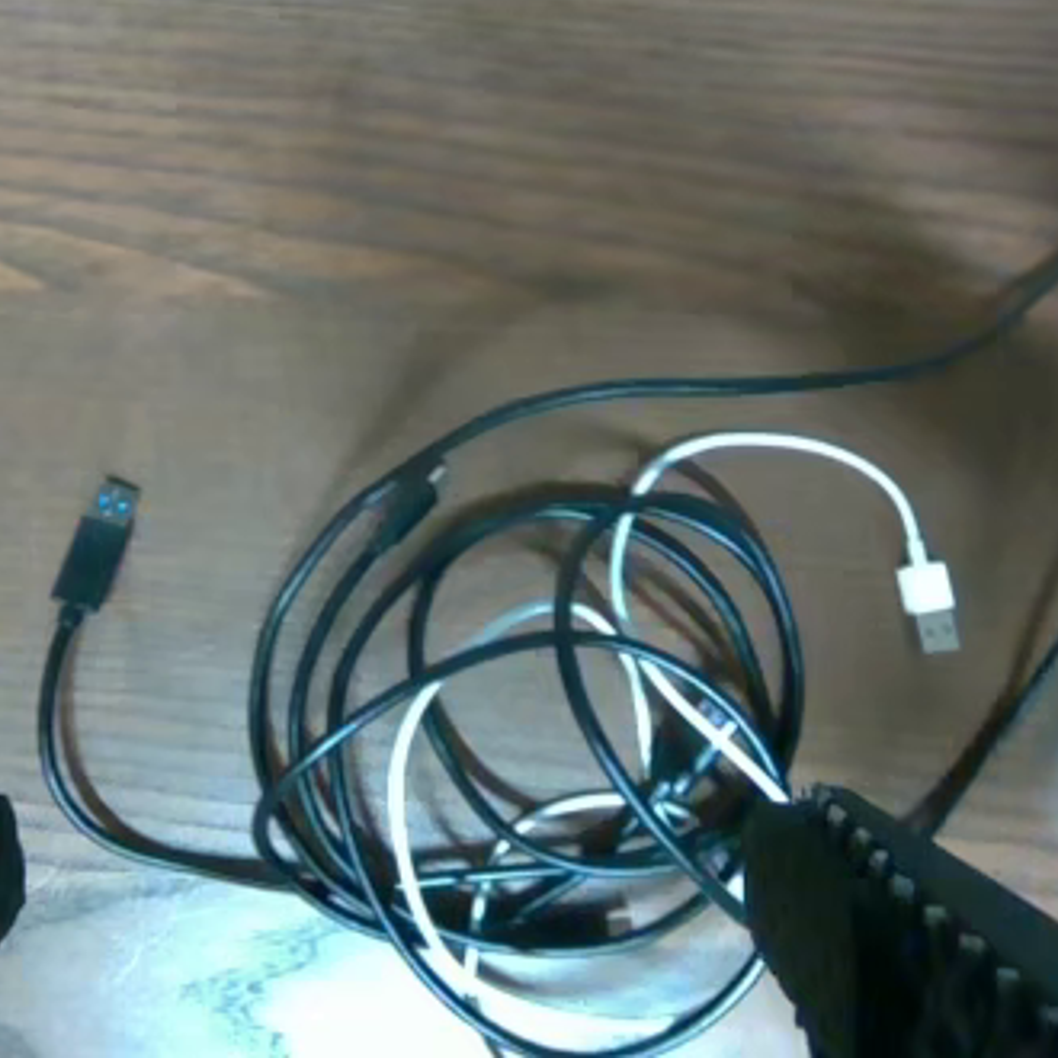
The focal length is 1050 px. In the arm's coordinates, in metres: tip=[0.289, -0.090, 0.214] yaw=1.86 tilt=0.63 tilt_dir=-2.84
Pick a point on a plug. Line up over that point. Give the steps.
Plug: pixel (928, 578)
Where the gripper would land: (391, 725)
Offset right in the image ≈ 0.162 m
Offset up in the image ≈ 0.046 m
Image right, in the arm's axes = (cos(yaw), sin(yaw)) = (cos(1.86), sin(1.86)) = (-0.285, 0.958)
Image up, in the arm's axes = (-sin(yaw), cos(yaw)) = (-0.958, -0.285)
Move = offset right * image right + offset up * image up = 0.162 * (-0.285, 0.958) + 0.046 * (-0.958, -0.285) = (-0.090, 0.142) m
New position = tip + move = (0.289, -0.090) + (-0.090, 0.142) = (0.199, 0.052) m
Length of the move = sqrt((-0.090)^2 + 0.142^2) = 0.168 m
Lined up before moving (within 0.02 m)? 0.168 >= 0.02, so no
